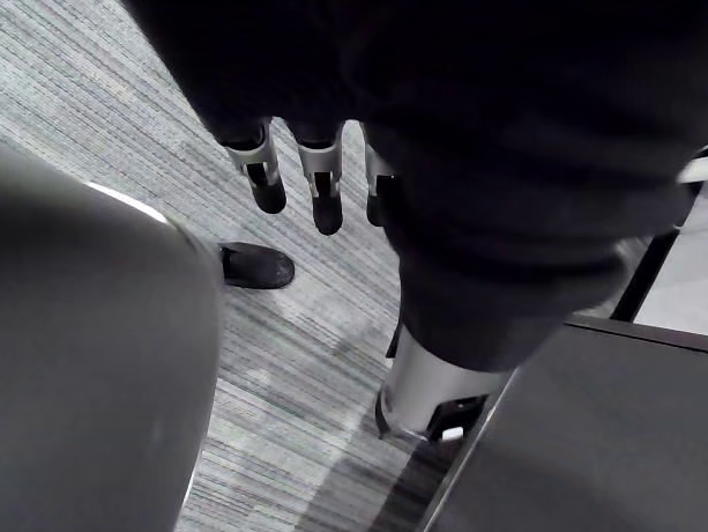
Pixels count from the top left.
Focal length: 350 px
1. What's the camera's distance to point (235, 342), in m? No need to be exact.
0.58 meters.
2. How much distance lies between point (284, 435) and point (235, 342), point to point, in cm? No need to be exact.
My estimate is 19 centimeters.
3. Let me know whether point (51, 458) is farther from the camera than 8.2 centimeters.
Yes
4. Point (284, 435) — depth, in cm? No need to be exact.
I'd estimate 62 centimeters.
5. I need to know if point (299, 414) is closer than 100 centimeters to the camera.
Yes
